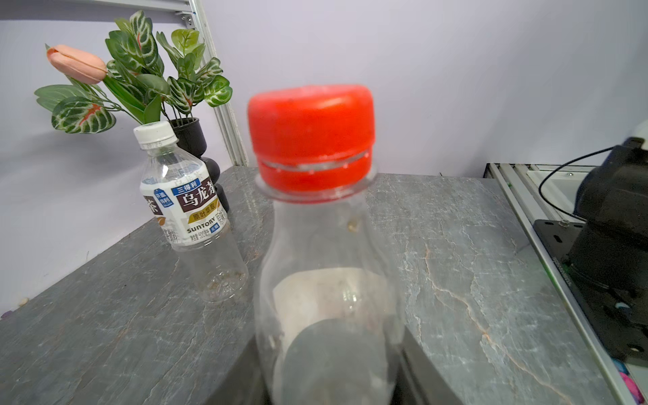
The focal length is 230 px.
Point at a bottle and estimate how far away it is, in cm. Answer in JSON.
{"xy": [176, 186], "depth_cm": 21.7}
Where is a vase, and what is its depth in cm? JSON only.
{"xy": [187, 130], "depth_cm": 38.8}
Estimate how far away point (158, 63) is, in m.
0.344
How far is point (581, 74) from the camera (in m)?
0.427
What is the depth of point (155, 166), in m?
0.216
